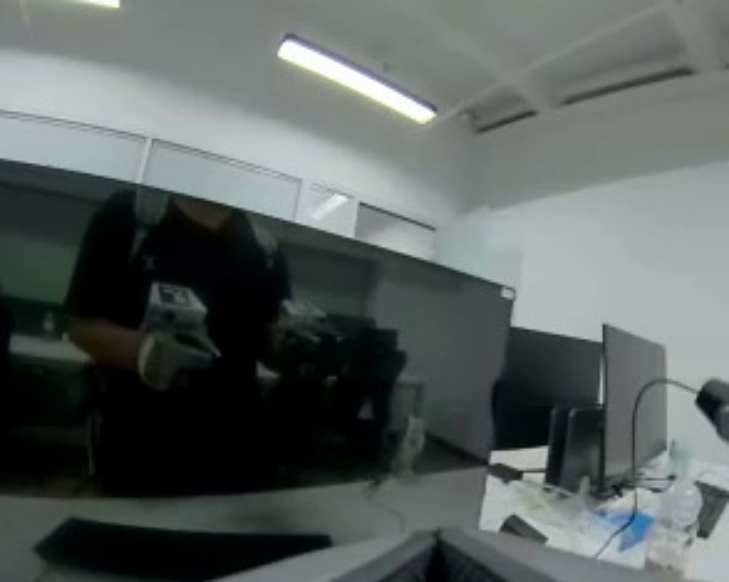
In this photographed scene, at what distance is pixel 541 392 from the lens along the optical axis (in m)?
1.038

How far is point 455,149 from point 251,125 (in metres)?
2.021

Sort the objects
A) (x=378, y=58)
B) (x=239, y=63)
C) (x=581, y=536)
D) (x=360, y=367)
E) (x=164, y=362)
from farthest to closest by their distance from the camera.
(x=378, y=58)
(x=239, y=63)
(x=581, y=536)
(x=360, y=367)
(x=164, y=362)

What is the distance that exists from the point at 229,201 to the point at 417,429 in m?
2.664

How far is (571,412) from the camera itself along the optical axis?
0.797 m

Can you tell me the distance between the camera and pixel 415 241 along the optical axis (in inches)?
141.10

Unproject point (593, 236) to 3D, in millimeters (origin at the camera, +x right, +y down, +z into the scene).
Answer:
(1680, -456, 2471)

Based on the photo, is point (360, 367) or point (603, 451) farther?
point (603, 451)

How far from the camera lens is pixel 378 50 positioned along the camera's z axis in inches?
119.34

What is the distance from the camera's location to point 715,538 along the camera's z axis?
0.489m

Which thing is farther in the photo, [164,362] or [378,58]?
[378,58]

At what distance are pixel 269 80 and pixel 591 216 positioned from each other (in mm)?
2700

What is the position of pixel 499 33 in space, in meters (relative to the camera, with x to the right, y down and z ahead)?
(0.962, -2.036, 2.544)

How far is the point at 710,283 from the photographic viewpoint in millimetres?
1671

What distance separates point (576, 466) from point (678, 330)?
168.6 centimetres

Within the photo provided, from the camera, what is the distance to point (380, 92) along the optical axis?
244.5cm

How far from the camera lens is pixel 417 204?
349.4 cm

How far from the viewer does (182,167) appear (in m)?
2.558

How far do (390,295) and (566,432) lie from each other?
27.93 inches

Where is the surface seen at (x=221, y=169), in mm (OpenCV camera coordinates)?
(-1041, -895, 2691)

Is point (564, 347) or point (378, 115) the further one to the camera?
point (378, 115)

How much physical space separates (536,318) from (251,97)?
2.804 meters

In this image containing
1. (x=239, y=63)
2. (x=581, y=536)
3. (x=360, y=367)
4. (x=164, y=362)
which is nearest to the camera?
(x=164, y=362)
